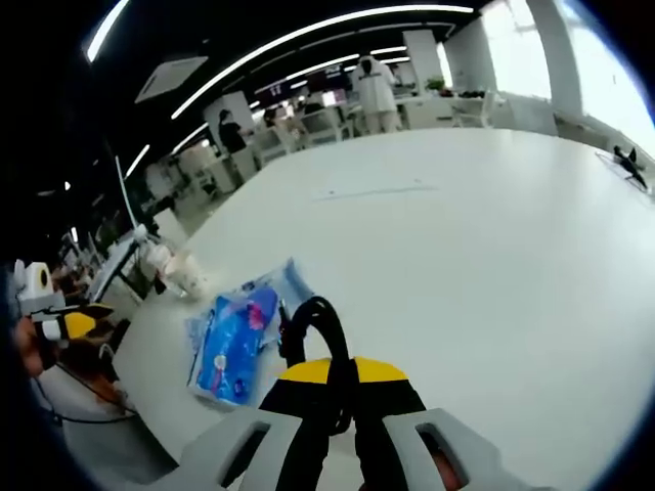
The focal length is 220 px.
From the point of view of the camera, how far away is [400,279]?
0.839 ft

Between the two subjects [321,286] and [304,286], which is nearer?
[304,286]

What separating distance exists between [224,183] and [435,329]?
163.06 inches

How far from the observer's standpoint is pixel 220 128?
8.293ft

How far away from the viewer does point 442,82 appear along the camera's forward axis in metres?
2.20

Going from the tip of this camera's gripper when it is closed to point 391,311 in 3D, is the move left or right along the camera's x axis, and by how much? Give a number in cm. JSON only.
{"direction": "right", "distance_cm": 4.8}

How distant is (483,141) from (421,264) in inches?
24.84

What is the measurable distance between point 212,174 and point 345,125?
8.506 ft

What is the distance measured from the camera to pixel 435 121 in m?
2.35

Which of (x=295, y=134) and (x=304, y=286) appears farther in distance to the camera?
(x=295, y=134)

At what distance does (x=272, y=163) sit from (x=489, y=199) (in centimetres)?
102.9

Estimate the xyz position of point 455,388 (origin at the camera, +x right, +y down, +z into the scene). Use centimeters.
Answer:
(10.4, 11.7, 14.4)

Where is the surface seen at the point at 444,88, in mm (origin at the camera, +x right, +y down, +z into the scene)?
(1608, -2511, 2237)

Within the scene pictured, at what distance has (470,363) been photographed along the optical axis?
0.15 metres

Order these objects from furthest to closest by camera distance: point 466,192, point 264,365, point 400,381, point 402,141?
point 402,141
point 466,192
point 264,365
point 400,381

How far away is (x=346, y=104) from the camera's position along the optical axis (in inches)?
104.53

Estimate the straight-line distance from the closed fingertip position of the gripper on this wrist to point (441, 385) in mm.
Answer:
103

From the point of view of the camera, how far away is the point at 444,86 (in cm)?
223.5

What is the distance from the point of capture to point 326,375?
8.2 centimetres

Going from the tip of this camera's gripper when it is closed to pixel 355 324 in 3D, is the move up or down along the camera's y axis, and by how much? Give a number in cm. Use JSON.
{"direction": "down", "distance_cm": 2.1}

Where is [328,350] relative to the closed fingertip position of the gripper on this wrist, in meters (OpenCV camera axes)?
(-0.021, 0.045, 0.086)

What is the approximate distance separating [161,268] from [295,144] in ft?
9.39

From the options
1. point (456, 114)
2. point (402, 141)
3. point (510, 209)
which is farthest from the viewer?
point (456, 114)

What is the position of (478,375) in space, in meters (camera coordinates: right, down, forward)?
(0.127, 0.109, 0.143)

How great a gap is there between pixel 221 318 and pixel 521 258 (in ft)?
1.32

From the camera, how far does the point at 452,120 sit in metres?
2.29

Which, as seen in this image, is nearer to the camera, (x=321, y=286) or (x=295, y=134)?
(x=321, y=286)
